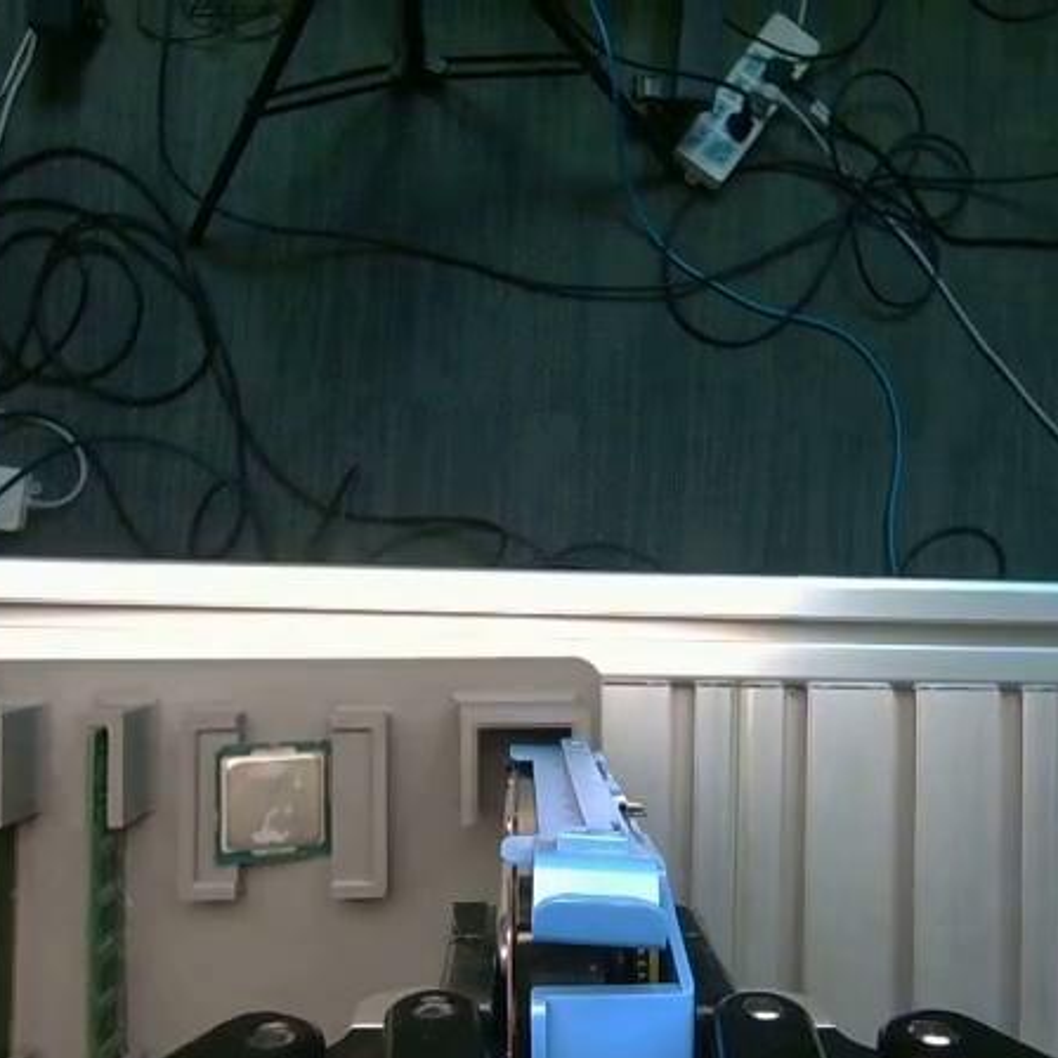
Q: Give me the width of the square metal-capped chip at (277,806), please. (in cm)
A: 3.5 cm
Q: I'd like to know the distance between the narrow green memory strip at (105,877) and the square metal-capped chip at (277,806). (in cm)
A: 5.5 cm
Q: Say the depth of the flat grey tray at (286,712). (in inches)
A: 12.1 in
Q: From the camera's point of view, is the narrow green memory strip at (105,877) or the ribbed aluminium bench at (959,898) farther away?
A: the ribbed aluminium bench
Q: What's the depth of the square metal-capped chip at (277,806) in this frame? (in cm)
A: 29.9 cm
